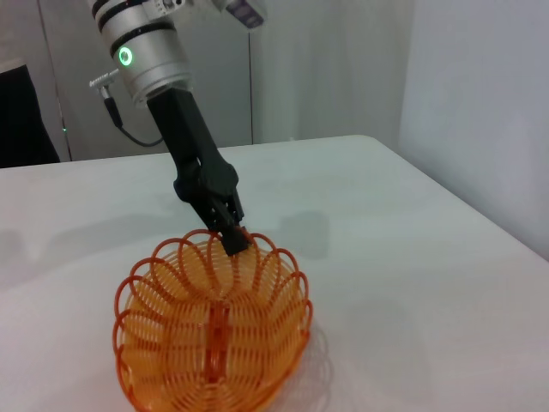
- Farther one, the spot at (221, 104) or the spot at (419, 154)?
- the spot at (221, 104)
- Report the depth value at the spot at (42, 245). Answer in cm.
- 56 cm
- Which is at a greater distance from the camera, the spot at (479, 332) or the spot at (37, 232)?
- the spot at (37, 232)
- How far off is the spot at (19, 98) from whoever took this picture? Answer in cm.
- 141 cm
- Find the distance between the spot at (346, 268) and the spot at (19, 98). Answer in cm.
- 122 cm
- Determine the distance from the spot at (37, 232) to the spot at (479, 332). Answer in cm.
- 47 cm
- For this image, is the spot at (346, 268) less than 80 cm away from the camera?
- yes
- How long would a straight line from the spot at (419, 154) to the spot at (221, 104) be? Answer in cm.
- 149 cm
